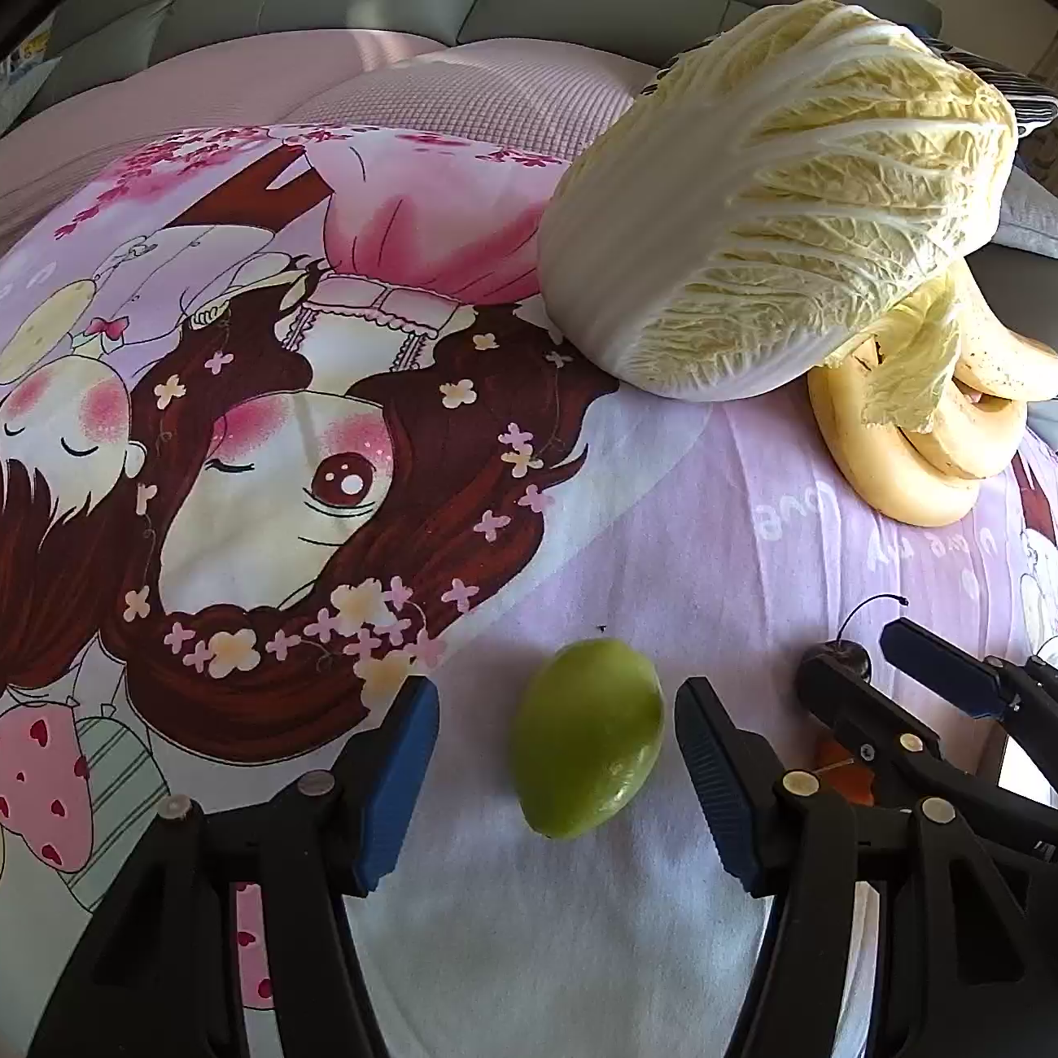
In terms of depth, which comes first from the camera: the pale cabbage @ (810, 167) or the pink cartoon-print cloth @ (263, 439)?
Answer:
Pretty sure it's the pale cabbage.
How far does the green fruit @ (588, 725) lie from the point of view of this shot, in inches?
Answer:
It's 4.4 in away.
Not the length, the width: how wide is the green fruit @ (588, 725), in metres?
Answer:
My estimate is 0.037 m.
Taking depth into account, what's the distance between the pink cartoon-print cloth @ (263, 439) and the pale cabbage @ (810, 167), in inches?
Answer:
About 6.9 in apart.
